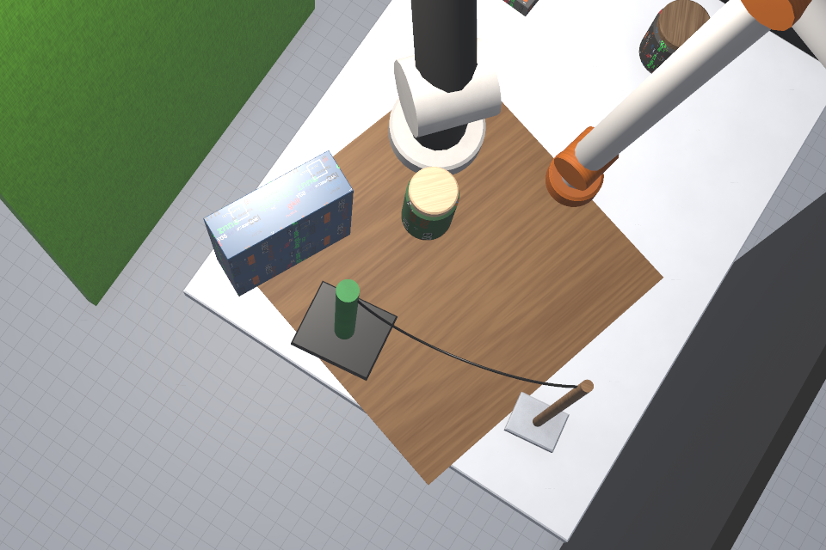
From this vantage point, how far off is the jar at pixel (429, 203) in meters?
Answer: 1.52 meters
From this vantage point, how far off is the box at pixel (281, 223) in meters?
Answer: 1.42 meters
From this vantage point, how far off is the spot at (254, 264) in meters?
Answer: 1.49 meters
From this vantage point, how far off is the spot at (284, 369) in meters?
Answer: 2.45 meters
From this vantage point, how far off is the spot at (144, 106) in meters?
Answer: 2.05 meters
From this vantage point, how far off is the spot at (339, 314) in meters?
Answer: 1.44 meters
